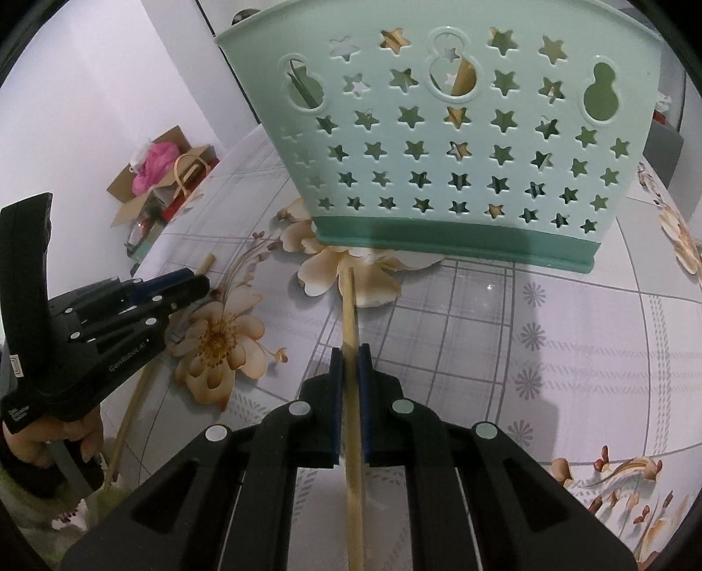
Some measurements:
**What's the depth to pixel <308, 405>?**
7.7 cm

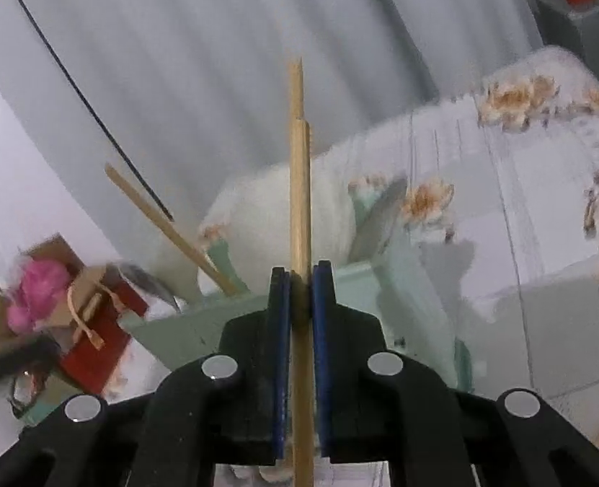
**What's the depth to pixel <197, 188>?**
145.0 cm

